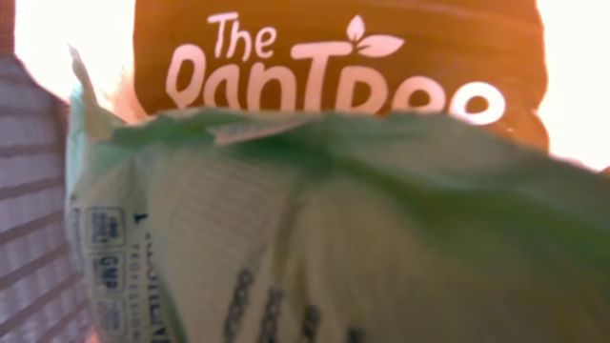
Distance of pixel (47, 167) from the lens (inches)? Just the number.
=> 12.6
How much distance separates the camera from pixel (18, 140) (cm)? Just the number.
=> 28.9
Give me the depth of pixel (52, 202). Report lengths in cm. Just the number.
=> 32.2
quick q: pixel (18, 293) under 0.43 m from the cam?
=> Yes.
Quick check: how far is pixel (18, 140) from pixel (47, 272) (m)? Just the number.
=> 0.130
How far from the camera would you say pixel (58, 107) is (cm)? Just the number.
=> 35.1
